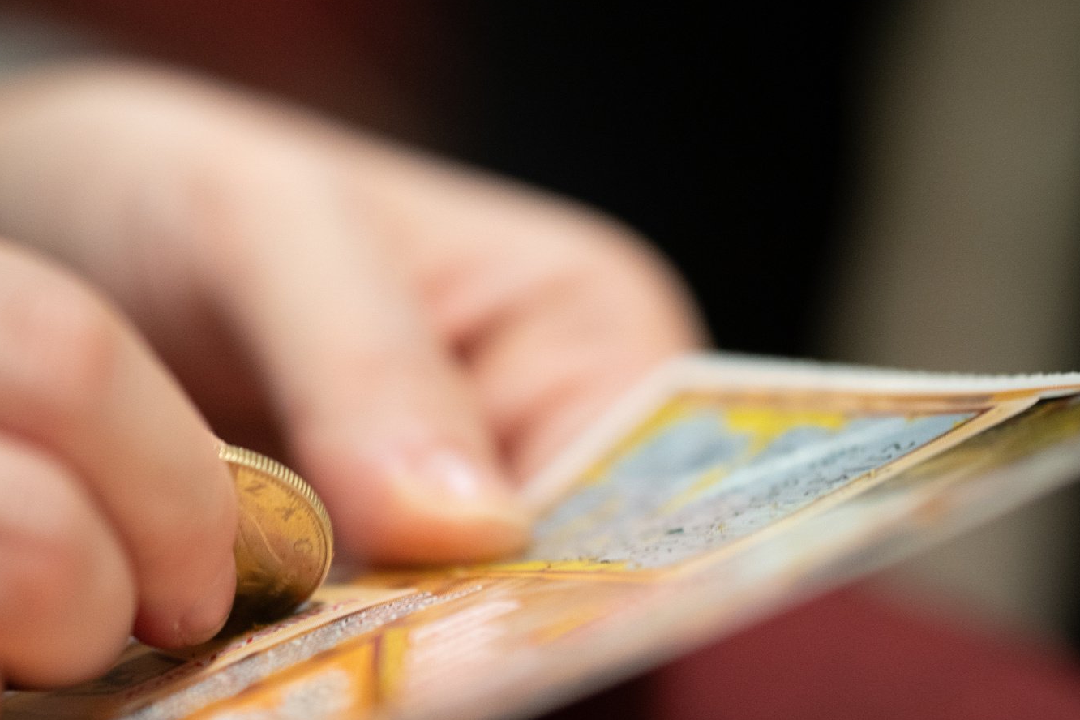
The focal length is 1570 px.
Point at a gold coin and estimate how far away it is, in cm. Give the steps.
Location: (274, 537)
Endpoints: (263, 456), (282, 615)
Apparent size = √((282 - 263)² + (615 - 456)²) = 160 px
Physical size ≈ 1.7 cm
Depth = focal length · physical size / apparent size = 1570 · 1.7 / 160 = 16.7 cm
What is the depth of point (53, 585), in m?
0.137
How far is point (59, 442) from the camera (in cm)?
14.1
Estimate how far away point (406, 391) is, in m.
0.221
